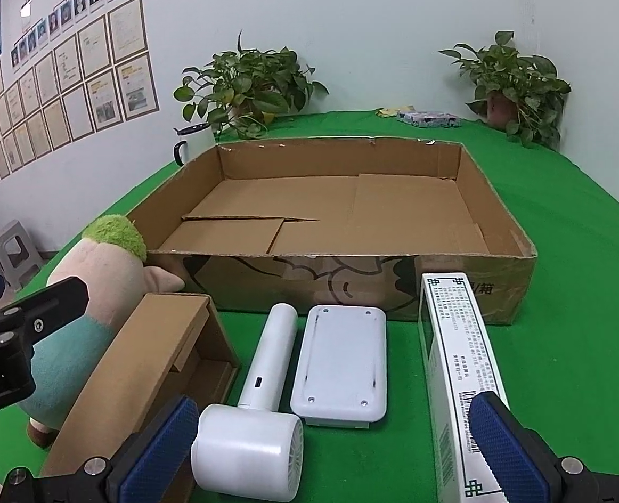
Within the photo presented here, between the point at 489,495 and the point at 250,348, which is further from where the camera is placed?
the point at 250,348

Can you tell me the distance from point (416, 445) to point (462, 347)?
86 mm

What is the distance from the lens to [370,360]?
0.261 meters

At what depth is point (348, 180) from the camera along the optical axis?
0.624 m

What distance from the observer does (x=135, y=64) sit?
1.455 meters

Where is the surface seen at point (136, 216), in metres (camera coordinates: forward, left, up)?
(0.417, 0.243, 0.056)

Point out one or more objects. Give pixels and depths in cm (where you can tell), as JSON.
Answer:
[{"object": "small brown carton", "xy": [156, 372]}, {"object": "white hair dryer", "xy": [252, 436], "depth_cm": 17.9}, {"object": "long white-and-green box", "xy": [465, 383], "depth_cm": 19.1}]

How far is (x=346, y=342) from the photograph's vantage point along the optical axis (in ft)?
0.915

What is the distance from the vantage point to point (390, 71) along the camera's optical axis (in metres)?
1.254

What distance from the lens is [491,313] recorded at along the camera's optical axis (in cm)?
29.7

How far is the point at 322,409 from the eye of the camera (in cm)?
22.5

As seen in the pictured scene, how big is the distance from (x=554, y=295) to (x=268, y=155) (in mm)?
546

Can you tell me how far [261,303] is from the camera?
0.344 meters

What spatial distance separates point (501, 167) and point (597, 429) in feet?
2.298

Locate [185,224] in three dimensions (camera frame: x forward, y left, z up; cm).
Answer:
(54.3, 21.4, 5.2)

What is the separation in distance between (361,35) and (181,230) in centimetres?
119.7

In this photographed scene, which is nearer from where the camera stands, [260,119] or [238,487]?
[238,487]

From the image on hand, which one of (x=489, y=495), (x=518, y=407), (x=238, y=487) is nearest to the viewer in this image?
(x=489, y=495)
